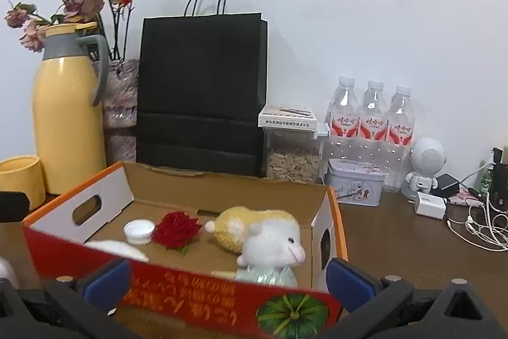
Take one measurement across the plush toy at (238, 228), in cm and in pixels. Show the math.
Actual size ≈ 8.4 cm
Edge pixels: (215, 238), (281, 210)
Apparent size = √((281 - 215)² + (238 - 210)²) = 72 px
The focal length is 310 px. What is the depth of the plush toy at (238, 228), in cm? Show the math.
Depth = focal length · actual size / apparent size = 310 · 8.4 / 72 = 36.2 cm
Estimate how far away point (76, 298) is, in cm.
7.5
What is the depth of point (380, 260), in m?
0.364
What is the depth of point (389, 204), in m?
0.535
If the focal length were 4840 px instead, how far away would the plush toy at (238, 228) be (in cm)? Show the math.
Depth = focal length · actual size / apparent size = 4840 · 8.4 / 72 = 564.7 cm
